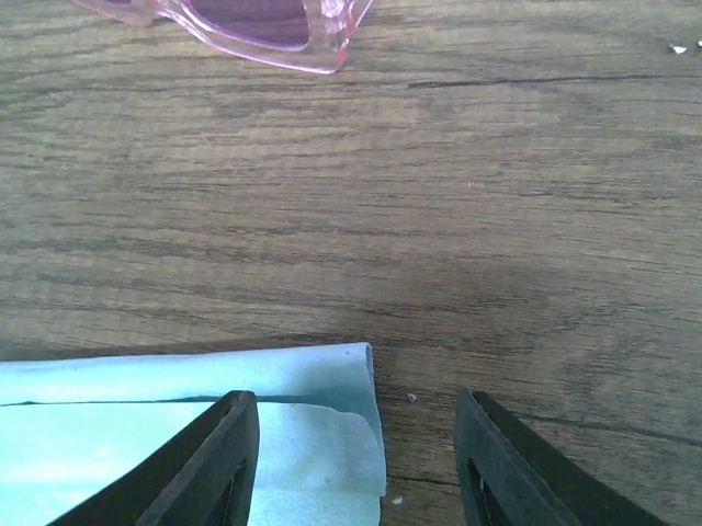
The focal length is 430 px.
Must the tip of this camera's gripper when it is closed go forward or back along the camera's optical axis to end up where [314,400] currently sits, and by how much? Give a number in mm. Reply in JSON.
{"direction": "forward", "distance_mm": 23}

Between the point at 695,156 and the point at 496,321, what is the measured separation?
7.5 centimetres

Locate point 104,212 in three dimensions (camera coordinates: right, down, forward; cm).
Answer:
(-9.1, -1.9, 15.8)

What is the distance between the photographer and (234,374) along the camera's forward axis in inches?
4.86

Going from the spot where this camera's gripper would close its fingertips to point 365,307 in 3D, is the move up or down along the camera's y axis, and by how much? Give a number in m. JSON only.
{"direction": "up", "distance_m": 0.021}

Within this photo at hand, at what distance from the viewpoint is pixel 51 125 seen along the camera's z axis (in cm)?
17.4

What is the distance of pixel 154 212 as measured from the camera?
0.154 metres

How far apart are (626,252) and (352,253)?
79 millimetres

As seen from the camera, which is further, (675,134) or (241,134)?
(241,134)

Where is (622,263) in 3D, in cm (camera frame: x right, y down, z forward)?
(7.7, 0.0, 11.9)

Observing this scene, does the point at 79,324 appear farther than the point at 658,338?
Yes

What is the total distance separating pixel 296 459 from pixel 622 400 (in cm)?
8.8

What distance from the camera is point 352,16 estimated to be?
0.138 metres

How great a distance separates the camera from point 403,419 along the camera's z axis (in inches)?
4.75

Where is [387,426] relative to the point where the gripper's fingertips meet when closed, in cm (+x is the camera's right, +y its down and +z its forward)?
(0.9, 1.2, 2.6)

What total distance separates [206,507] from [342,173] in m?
0.103

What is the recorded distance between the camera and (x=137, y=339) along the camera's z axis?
143mm

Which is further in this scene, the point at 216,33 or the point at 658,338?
the point at 216,33

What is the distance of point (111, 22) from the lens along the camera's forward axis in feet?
0.596

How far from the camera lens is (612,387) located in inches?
4.42

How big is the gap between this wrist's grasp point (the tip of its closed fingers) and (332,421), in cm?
2.2

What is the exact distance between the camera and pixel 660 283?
4.56 inches

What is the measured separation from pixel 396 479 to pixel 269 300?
64 millimetres

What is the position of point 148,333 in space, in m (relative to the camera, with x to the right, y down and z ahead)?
(-0.067, 0.024, 0.142)
